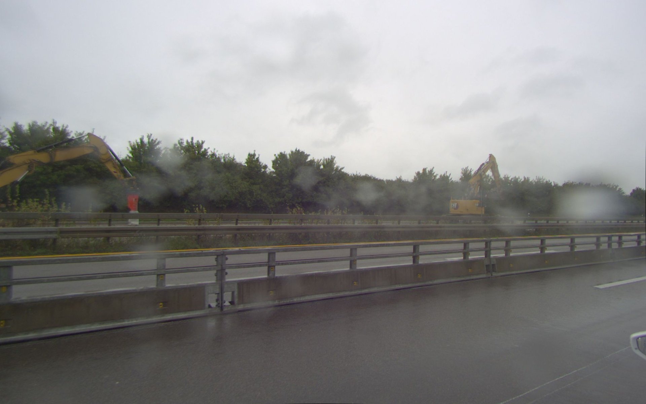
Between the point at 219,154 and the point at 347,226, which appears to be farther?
the point at 219,154

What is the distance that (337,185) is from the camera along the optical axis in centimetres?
4315

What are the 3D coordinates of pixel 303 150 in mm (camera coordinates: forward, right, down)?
(42064, -2754, -6585)

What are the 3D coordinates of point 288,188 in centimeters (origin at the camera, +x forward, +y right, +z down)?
(4077, -461, -195)

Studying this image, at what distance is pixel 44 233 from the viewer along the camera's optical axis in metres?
9.33

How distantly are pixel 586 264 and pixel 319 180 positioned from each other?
34201 millimetres

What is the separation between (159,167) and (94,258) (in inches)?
1059

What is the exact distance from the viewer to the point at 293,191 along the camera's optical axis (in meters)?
39.7

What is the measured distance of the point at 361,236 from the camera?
49.4 feet

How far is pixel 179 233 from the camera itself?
36.9 ft

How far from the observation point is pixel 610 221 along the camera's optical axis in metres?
26.9

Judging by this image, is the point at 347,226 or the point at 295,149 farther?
the point at 295,149

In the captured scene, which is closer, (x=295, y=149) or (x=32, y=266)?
(x=32, y=266)

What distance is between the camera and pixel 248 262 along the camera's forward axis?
830 centimetres

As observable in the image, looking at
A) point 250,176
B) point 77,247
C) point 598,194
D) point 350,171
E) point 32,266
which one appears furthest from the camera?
point 598,194

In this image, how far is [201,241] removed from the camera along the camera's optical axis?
461 inches

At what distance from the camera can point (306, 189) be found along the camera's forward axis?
40.7 m

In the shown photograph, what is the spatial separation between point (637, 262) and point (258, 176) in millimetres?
33709

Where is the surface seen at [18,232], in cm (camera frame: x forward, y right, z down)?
(909, -843, 75)

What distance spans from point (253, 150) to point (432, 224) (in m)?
27.2

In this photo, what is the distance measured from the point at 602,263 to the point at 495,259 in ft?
15.5

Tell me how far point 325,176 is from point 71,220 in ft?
115

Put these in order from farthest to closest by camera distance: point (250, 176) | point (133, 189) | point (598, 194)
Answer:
point (598, 194)
point (250, 176)
point (133, 189)
